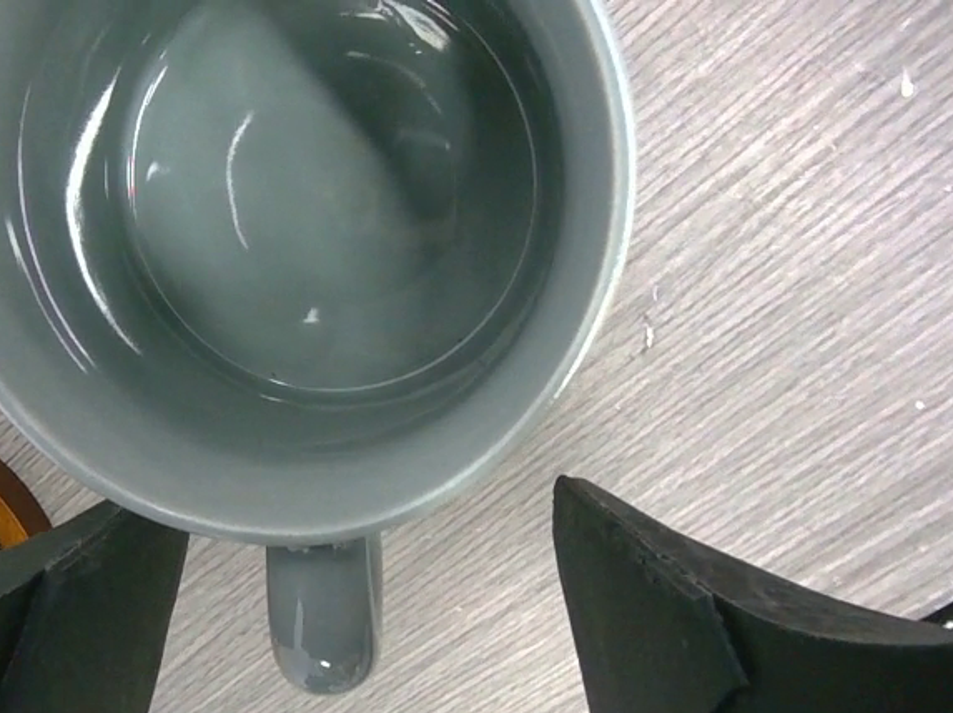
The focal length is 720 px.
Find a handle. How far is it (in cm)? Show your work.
Position in the image: (325, 577)
Edges: (270, 618), (379, 613)
Apparent size = sqrt((379 - 270)**2 + (618 - 613)**2) = 109 px
Real size ~ 1.8 cm
Distance from the camera = focal length * real size / apparent size = 720 * 1.8 / 109 = 11.9 cm
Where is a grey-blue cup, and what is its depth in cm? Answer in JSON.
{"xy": [270, 203], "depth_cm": 17.0}
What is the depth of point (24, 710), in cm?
8.2
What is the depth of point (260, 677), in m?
0.224
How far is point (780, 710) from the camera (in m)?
0.066
